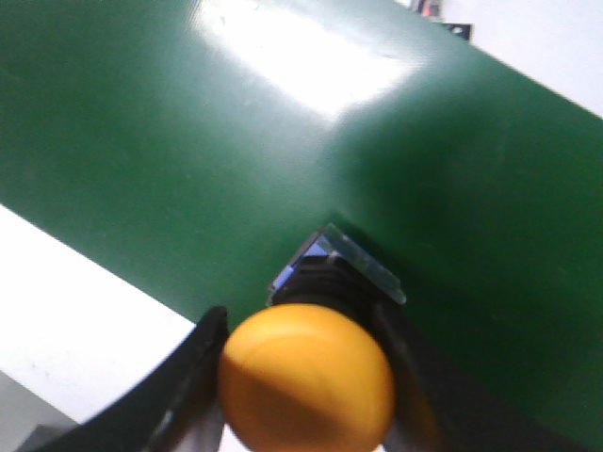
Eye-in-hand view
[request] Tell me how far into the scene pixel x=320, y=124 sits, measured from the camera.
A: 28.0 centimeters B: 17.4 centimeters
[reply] B
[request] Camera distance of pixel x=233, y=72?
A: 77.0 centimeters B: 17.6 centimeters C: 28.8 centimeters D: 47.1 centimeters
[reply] B
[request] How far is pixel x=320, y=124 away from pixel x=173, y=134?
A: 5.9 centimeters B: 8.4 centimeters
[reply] A
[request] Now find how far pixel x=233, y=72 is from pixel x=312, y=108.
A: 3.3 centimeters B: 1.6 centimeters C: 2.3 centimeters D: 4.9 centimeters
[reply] A
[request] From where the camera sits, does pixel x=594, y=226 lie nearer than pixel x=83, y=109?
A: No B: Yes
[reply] B
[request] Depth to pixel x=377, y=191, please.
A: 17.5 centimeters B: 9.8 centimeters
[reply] A
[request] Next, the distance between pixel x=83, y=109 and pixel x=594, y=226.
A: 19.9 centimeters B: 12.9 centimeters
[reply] A
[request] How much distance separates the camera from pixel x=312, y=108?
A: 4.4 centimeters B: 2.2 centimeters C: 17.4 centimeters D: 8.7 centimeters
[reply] C
